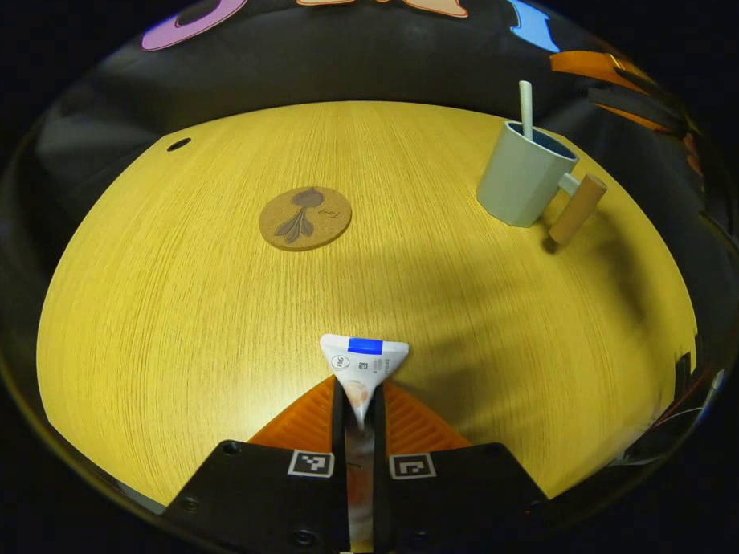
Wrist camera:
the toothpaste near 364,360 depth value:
0.13 metres
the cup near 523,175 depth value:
0.18 metres
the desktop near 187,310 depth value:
0.16 metres
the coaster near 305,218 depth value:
0.22 metres
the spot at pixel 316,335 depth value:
0.16 metres
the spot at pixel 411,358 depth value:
0.16 metres
